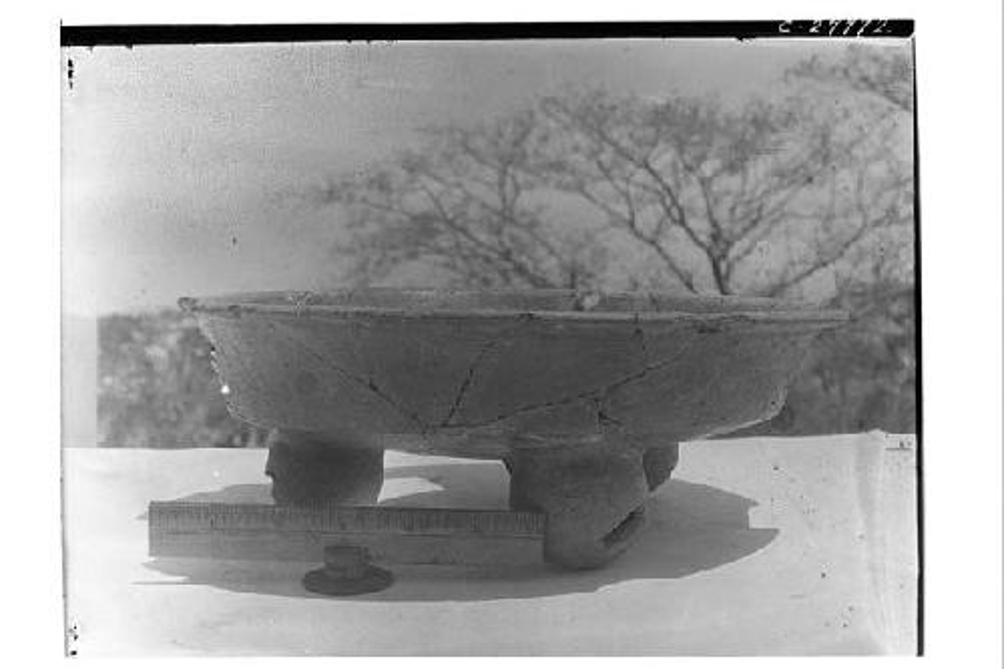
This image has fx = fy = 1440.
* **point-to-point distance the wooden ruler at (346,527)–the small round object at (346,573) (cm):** 2.0
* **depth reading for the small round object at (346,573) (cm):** 58.3
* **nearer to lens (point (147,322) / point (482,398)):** point (482,398)
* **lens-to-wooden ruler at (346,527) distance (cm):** 57.8
